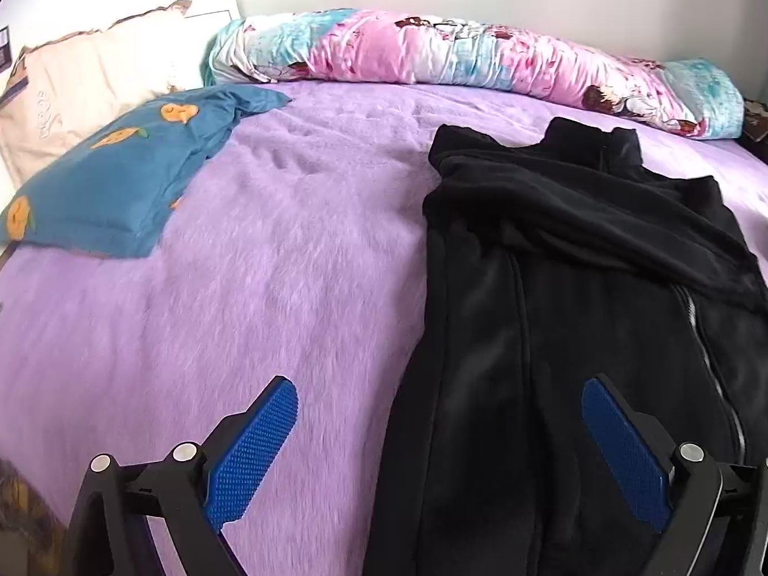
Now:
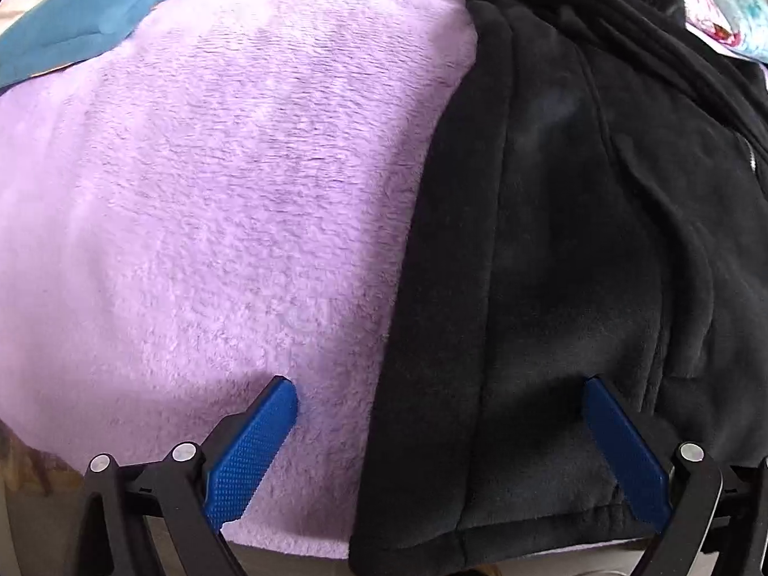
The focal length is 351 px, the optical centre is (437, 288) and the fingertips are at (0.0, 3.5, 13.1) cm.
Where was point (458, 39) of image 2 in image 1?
[414, 293]
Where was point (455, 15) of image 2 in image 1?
[415, 256]
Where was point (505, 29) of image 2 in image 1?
[443, 286]
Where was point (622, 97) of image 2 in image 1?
[549, 317]
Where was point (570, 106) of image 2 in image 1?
[498, 348]
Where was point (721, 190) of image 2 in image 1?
[643, 370]
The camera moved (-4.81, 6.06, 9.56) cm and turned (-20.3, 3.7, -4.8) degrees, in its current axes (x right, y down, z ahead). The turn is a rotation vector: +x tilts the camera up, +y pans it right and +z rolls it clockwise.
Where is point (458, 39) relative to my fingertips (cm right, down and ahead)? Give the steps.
Match in image 1: (414, 293)
Lens distortion: too large to triangulate
Estimated depth ≈ 18.8 cm
Right of the camera ≈ 1.4 cm
Down from the camera ≈ -16.3 cm
Offset = (right, down, depth) − fingertips = (1.4, -16.3, 18.8) − (0.0, 3.5, 13.1) = (1.4, -19.8, 5.7) cm
Between the fingers? no
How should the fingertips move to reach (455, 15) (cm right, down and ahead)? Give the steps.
Match in image 1: (415, 256)
Lens distortion: too large to triangulate
Estimated depth ≈ 20.7 cm
Right of the camera ≈ 1.4 cm
Down from the camera ≈ -20.8 cm
Offset = (right, down, depth) − fingertips = (1.4, -20.8, 20.7) − (0.0, 3.5, 13.1) = (1.4, -24.3, 7.6) cm
Between the fingers? no
